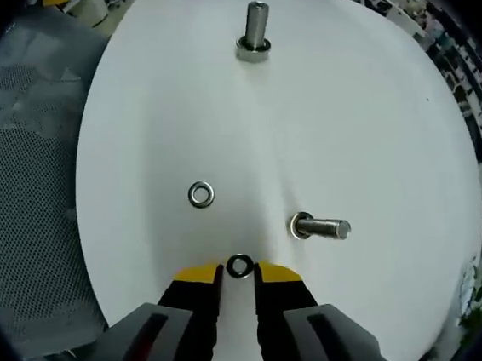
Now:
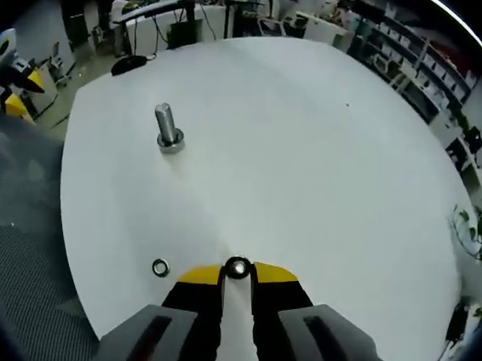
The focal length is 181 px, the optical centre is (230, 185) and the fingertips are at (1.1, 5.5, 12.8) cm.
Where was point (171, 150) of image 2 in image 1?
[251, 57]
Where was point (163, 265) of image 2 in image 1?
[205, 192]
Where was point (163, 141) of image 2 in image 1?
[243, 45]
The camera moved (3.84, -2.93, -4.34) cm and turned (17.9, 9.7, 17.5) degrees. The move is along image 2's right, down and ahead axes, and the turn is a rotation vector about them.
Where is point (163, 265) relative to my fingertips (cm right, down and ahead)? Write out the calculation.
In image 1: (205, 192)
Lens distortion: too large to triangulate
Depth by eye ≈ 16.2 cm
Right of the camera ≈ -6.8 cm
Down from the camera ≈ 8.2 cm
Offset = (right, down, depth) - fingertips = (-6.8, 8.2, 16.2) - (1.1, 5.5, 12.8) = (-7.9, 2.7, 3.4) cm
Between the fingers? no
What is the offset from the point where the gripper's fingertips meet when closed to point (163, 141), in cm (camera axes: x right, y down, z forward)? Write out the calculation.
In image 1: (243, 45)
Lens distortion: too large to triangulate
Depth by eye ≈ 21.8 cm
Right of the camera ≈ -8.8 cm
Down from the camera ≈ -5.7 cm
Offset = (right, down, depth) - fingertips = (-8.8, -5.7, 21.8) - (1.1, 5.5, 12.8) = (-9.9, -11.2, 9.0) cm
Between the fingers? no
